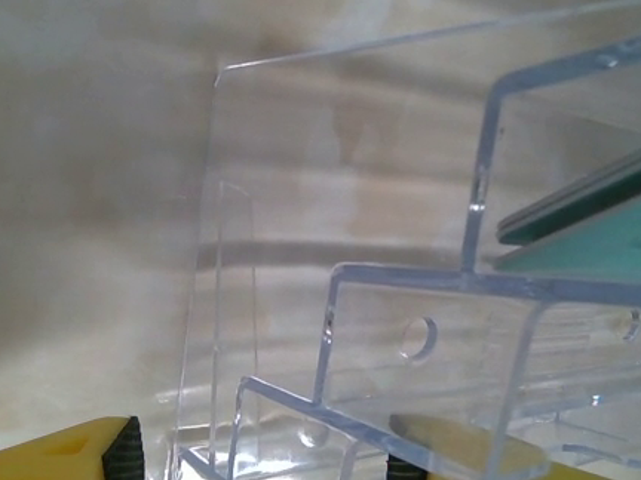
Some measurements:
**Which is closer to the camera if you compare the spot at pixel (405, 225) and the spot at pixel (9, 54)?**
spot at pixel (9, 54)

**The spot at pixel (298, 307) is further than the spot at pixel (51, 202) by how much in mm? No need to be exact. Number only.**
36

**How far back from the lens is the spot at pixel (426, 166) in mm? No need to be exact. Number only.**
153

